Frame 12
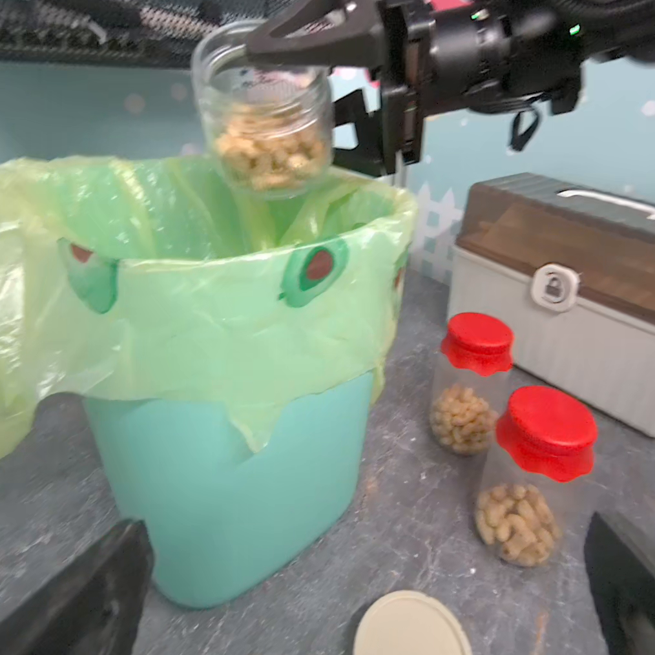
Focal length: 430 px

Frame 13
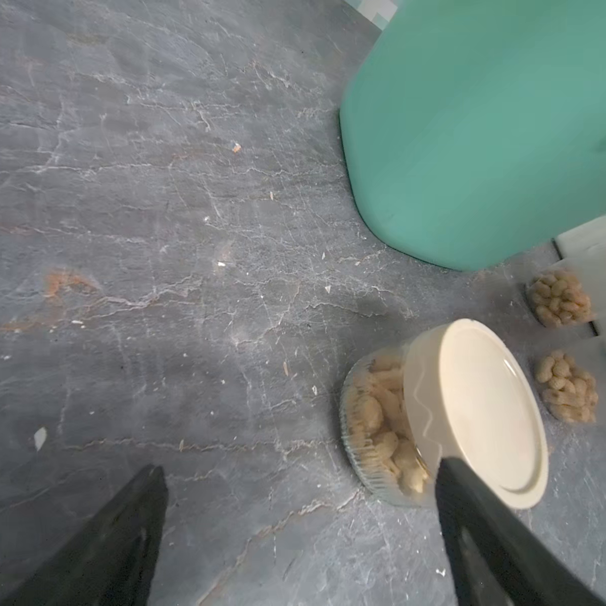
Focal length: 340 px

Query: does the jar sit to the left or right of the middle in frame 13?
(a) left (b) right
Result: (b) right
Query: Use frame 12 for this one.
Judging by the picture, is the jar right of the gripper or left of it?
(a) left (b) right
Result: (b) right
